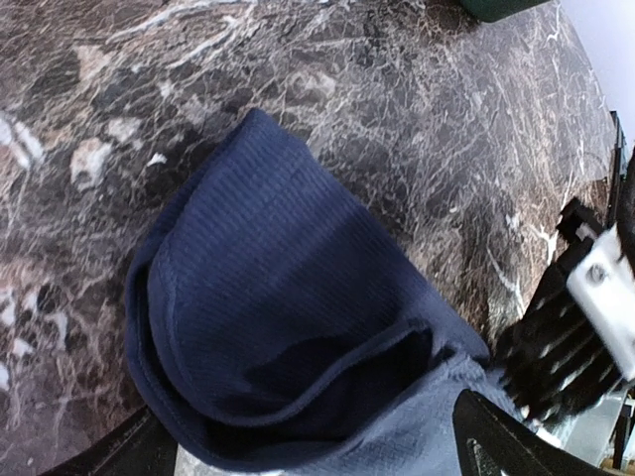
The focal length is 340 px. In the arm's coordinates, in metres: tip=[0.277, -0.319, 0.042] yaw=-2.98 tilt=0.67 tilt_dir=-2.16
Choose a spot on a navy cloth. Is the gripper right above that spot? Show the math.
Navy cloth: pixel (292, 346)
Spot straight below the gripper: (302, 408)
Offset right in the picture ≈ 0.001 m
Offset up in the picture ≈ 0.020 m
Picture right, in the arm's axes = (cos(yaw), sin(yaw)) = (cos(-2.98), sin(-2.98)) = (-0.987, -0.161)
Picture up, in the arm's axes = (-sin(yaw), cos(yaw)) = (0.161, -0.987)
Move = offset right × picture right + offset up × picture up = 0.001 × (-0.987, -0.161) + 0.020 × (0.161, -0.987) = (0.002, -0.020) m
Goal = tip + move = (0.277, -0.319) + (0.002, -0.020) = (0.279, -0.339) m
Distance to move = √(0.002² + (-0.020)²) = 0.02010 m
Lined up (within 0.02 m)? 0.02010 ≥ 0.02, so no
